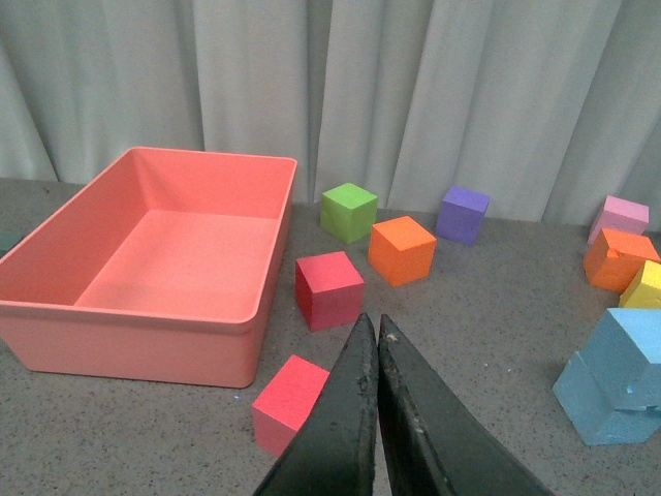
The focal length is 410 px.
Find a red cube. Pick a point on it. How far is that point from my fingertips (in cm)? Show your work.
Where the fingertips would meet: pixel (371, 328), depth: about 10.2 cm
Red cube: pixel (291, 397), depth: about 32.5 cm
Forward = object depth - fingertip depth = 32.5 - 10.2 = 22.3 cm
Right of the fingertips: about -4.0 cm
Down from the fingertips: about 9.5 cm
Total distance = sqrt(forward^2 + right^2 + down^2) = sqrt(22.3^2 + (-4.0)^2 + 9.5^2) = 24.6 cm
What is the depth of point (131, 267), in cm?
53.6
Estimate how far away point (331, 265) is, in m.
0.466
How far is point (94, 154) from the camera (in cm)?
71.1
